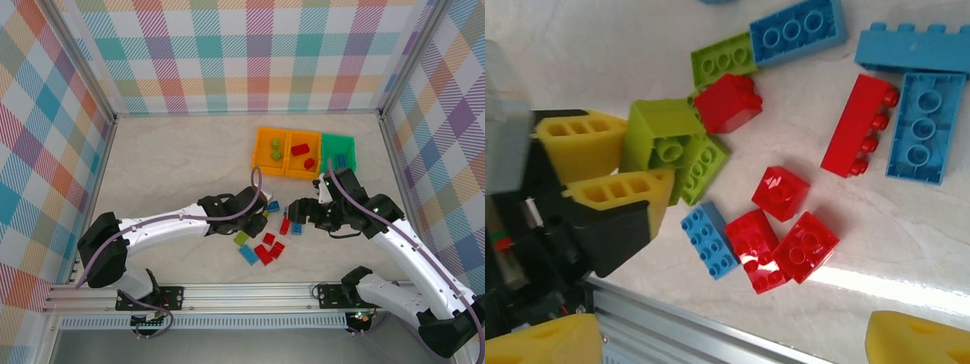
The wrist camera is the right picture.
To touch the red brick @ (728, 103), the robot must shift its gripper 0 centimetres to the left, 1 centimetre up and 21 centimetres forward.
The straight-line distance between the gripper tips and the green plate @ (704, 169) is 24 centimetres.
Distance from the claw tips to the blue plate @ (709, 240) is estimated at 23 centimetres.
